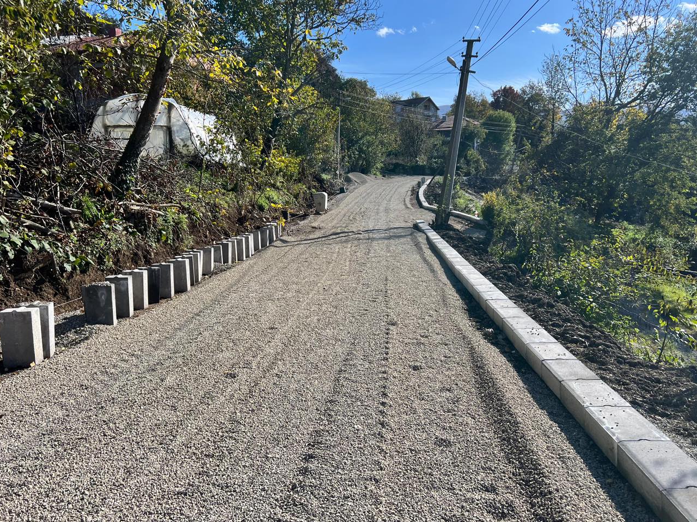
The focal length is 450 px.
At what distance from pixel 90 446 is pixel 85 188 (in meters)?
4.64

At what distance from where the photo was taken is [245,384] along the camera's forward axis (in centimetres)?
359

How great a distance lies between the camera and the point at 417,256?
9.49 m

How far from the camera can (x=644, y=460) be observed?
256cm

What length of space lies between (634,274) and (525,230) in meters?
2.64

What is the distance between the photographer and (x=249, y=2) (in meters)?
13.6

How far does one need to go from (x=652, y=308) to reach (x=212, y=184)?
323 inches

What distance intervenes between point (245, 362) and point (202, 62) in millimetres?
5009

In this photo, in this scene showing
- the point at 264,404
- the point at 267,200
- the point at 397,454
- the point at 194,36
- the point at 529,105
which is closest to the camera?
the point at 397,454

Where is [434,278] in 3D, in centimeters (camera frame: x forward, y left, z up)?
(761, -144, -28)

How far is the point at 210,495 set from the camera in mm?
2318

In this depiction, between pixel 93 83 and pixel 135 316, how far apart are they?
4.21 meters

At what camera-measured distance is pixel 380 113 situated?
4517 centimetres

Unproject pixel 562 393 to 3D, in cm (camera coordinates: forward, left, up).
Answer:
(351, -163, -101)

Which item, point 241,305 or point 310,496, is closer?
point 310,496

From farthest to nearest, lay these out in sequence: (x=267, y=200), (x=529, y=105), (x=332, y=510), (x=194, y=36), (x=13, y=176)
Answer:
(x=529, y=105)
(x=267, y=200)
(x=194, y=36)
(x=13, y=176)
(x=332, y=510)

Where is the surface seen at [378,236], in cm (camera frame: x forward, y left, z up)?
(1246, -83, 69)

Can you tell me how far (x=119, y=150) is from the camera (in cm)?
688

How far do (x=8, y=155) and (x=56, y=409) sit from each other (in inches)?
110

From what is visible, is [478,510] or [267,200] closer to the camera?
[478,510]

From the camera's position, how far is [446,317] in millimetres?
5517

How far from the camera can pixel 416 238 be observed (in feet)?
39.8

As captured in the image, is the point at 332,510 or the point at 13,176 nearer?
the point at 332,510
